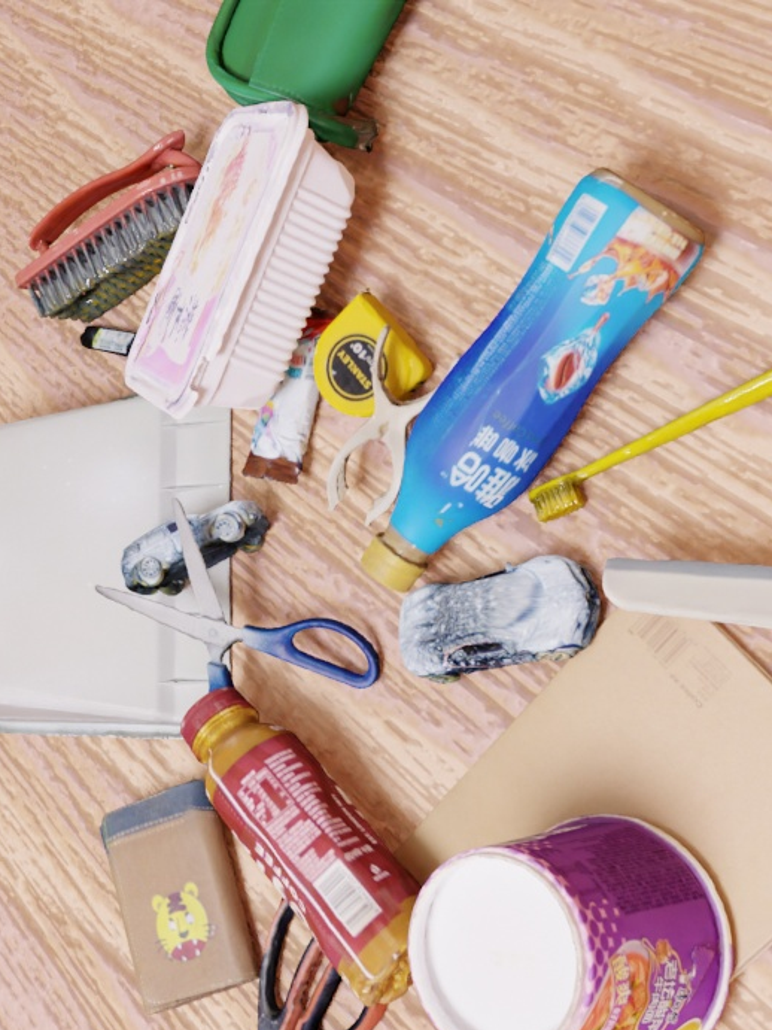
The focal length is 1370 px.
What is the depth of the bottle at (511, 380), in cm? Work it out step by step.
Edge pixels: (650, 195), (383, 585)
Actual size across the view ≈ 22.5 cm
Apparent size = sqrt((650 - 383)^2 + (585 - 195)^2) = 473 px
Distance = focal length * actual size / apparent size = 1370 * 22.5 / 473 = 65.2 cm
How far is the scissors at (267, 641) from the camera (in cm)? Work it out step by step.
Edge pixels: (176, 530), (379, 678)
Actual size across the view ≈ 13.8 cm
Apparent size = sqrt((379 - 176)^2 + (678 - 530)^2) = 251 px
Distance = focal length * actual size / apparent size = 1370 * 13.8 / 251 = 75.3 cm
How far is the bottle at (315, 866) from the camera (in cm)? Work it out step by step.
Edge pixels: (198, 699), (410, 979)
Actual size across the view ≈ 17.6 cm
Apparent size = sqrt((410 - 198)^2 + (979 - 699)^2) = 351 px
Distance = focal length * actual size / apparent size = 1370 * 17.6 / 351 = 68.7 cm
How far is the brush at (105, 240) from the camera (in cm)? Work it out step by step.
Edge pixels: (19, 288), (199, 162)
Actual size across the view ≈ 14.0 cm
Apparent size = sqrt((199 - 19)^2 + (288 - 162)^2) = 220 px
Distance = focal length * actual size / apparent size = 1370 * 14.0 / 220 = 87.2 cm
